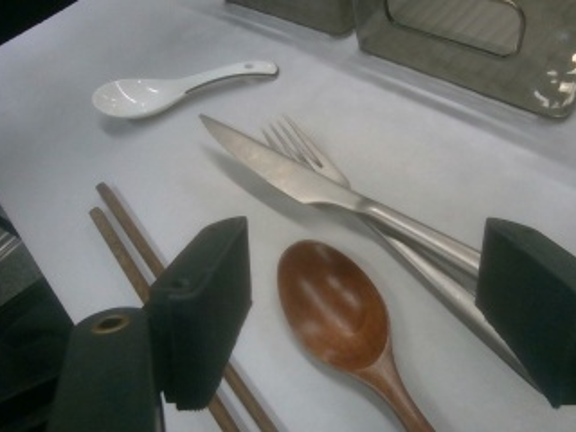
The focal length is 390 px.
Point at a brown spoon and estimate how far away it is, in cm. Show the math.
Pixel: (333, 305)
Edge pixels: (319, 358), (387, 325)
Size in the image = √((387 - 319)² + (358 - 325)²) = 76 px
Physical size ≈ 3.2 cm
Distance = focal length × physical size / size in the image = 390 × 3.2 / 76 = 16.4 cm
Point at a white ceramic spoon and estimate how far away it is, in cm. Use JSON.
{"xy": [128, 98], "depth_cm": 28.7}
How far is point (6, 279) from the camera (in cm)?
110.4
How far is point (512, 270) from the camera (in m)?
0.086
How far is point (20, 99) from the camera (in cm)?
33.8
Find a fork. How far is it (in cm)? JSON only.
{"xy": [288, 139], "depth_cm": 24.9}
